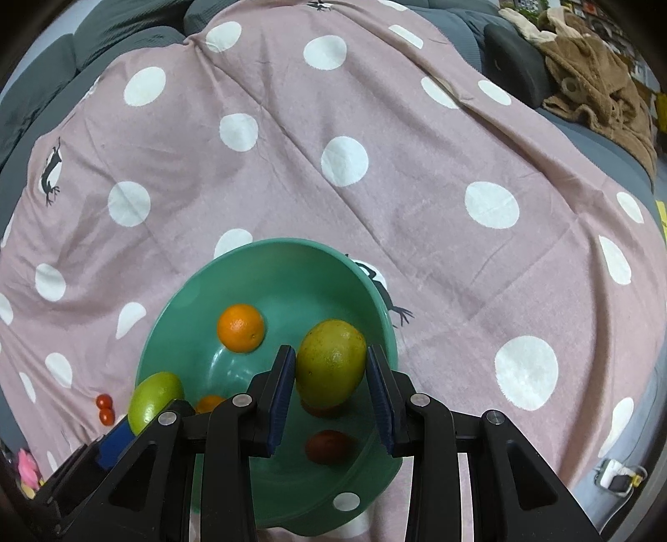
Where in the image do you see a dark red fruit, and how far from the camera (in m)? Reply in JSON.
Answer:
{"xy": [327, 446], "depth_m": 0.152}

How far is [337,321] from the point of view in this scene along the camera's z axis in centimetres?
12.5

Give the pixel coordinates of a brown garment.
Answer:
[600,83]

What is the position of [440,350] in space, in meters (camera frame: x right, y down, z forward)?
(0.093, 0.056, 0.202)

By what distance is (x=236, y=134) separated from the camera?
0.32 meters

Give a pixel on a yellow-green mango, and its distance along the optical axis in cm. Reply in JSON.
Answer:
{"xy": [332, 363], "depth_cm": 11.2}

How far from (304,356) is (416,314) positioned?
0.15m

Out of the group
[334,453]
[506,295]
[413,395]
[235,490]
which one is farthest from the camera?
[506,295]

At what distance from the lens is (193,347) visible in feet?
0.72

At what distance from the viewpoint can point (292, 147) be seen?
327 millimetres

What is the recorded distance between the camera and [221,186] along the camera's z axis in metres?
0.34

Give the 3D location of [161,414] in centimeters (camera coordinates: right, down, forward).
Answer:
(-5.6, 4.2, 6.2)

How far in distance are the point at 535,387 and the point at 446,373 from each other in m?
0.09

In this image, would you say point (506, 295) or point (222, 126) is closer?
point (506, 295)

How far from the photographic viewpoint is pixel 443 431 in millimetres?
62

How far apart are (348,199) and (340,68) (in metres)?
0.21

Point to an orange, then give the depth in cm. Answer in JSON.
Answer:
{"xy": [241, 327], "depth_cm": 21.5}

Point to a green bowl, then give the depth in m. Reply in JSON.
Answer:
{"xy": [267, 266], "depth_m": 0.219}

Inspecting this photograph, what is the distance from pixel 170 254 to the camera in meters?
0.33

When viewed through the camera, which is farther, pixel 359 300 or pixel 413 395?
pixel 359 300

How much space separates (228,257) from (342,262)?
107mm

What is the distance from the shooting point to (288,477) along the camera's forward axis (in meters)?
0.15
